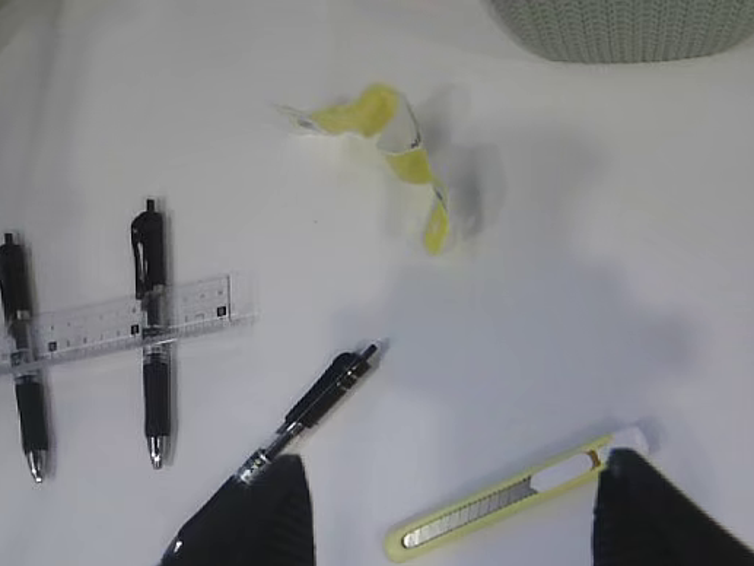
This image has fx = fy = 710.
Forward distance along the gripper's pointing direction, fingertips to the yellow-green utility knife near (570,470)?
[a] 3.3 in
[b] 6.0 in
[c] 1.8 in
b
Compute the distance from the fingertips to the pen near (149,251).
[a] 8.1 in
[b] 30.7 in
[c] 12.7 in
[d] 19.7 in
c
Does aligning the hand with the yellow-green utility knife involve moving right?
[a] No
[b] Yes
b
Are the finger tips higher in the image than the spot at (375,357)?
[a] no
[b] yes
a
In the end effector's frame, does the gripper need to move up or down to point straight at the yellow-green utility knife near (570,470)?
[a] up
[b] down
b
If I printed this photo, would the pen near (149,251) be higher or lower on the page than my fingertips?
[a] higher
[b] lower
a
